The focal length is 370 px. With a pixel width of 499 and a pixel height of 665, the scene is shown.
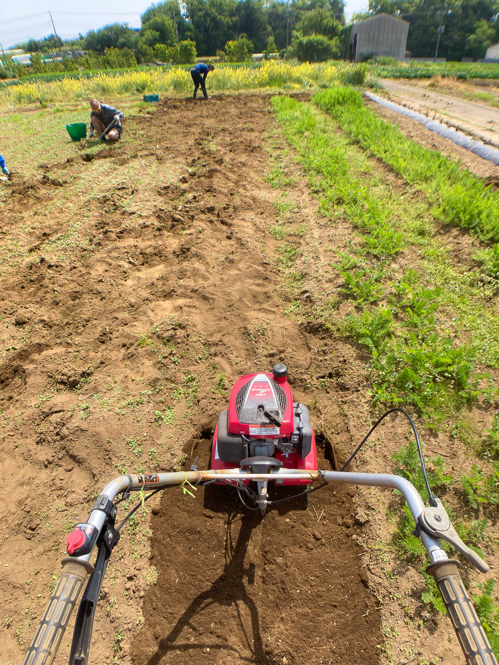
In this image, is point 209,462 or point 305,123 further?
point 305,123

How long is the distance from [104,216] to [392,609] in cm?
678

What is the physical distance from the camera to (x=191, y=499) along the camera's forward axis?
3.05 meters

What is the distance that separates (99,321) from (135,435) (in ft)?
6.02

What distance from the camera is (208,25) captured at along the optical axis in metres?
53.5

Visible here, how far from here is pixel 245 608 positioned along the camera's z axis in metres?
2.49

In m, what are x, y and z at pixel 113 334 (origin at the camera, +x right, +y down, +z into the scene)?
(-1.66, 0.02, 4.52)

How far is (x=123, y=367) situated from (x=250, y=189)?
4.83 meters

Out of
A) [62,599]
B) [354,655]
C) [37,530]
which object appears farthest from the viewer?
[37,530]

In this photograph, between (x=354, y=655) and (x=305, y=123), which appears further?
(x=305, y=123)

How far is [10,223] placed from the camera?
6801mm

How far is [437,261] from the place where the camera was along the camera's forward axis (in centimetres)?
512

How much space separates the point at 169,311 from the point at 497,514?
389cm

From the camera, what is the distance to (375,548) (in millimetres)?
2707

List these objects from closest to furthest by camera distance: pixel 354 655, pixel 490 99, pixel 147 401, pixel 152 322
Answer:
pixel 354 655 → pixel 147 401 → pixel 152 322 → pixel 490 99

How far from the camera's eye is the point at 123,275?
5.40m

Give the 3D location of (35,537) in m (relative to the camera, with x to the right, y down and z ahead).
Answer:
(-1.69, 1.62, 2.92)

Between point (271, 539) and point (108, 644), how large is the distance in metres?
1.24

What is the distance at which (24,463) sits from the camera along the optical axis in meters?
3.38

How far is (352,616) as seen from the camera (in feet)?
8.01

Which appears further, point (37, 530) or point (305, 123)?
point (305, 123)

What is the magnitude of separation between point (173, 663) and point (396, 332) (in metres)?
3.56

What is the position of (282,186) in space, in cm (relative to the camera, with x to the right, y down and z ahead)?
(68, -299, 759)
